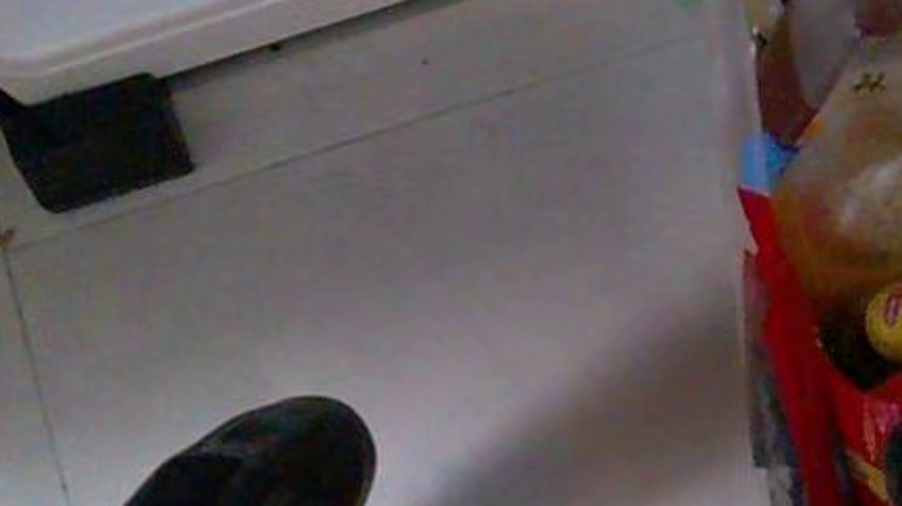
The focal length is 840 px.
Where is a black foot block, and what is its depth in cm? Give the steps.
Pixel: (67, 156)
Edge pixels: (17, 167), (176, 120)
Size in pixels = sqrt((176 - 17)^2 + (167 - 120)^2) = 166 px
Physical size: about 11.9 cm
Distance from the camera = focal length * physical size / size in pixels = 840 * 11.9 / 166 = 60.2 cm
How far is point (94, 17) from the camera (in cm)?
56.0
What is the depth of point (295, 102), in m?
0.62
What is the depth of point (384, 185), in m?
0.62
